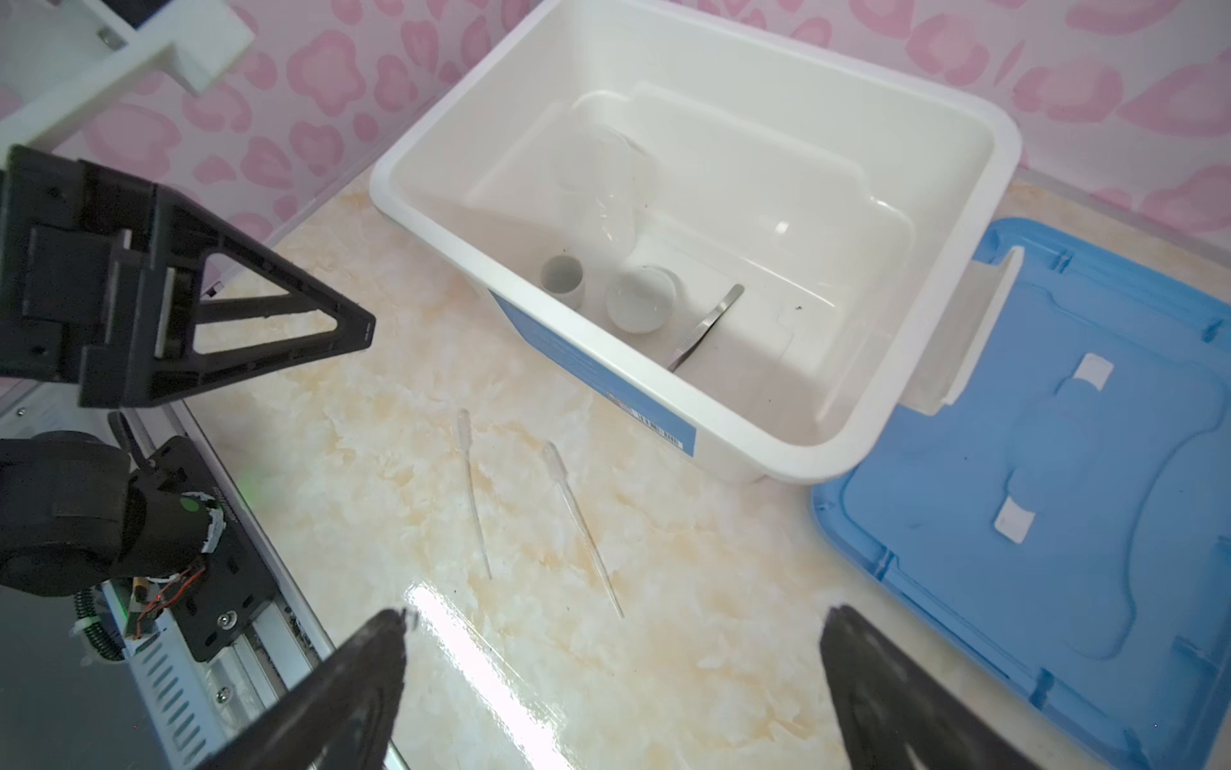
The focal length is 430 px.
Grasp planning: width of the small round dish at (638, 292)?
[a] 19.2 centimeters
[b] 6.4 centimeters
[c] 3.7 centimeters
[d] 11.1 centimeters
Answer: b
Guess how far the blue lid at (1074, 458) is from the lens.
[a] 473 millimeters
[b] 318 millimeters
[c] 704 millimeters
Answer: b
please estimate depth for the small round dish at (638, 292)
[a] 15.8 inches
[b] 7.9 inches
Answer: a
